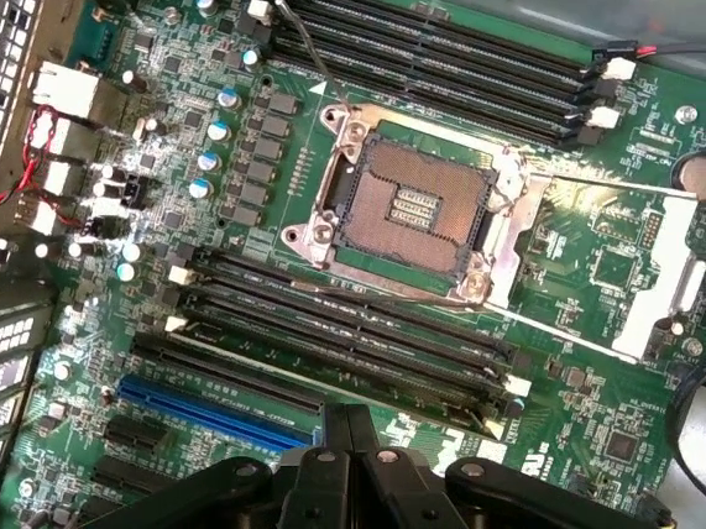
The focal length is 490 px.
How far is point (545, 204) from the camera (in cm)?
21.4
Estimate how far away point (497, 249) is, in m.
0.208
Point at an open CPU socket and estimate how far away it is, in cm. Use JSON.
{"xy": [417, 203], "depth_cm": 21.6}
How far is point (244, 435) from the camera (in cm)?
21.3
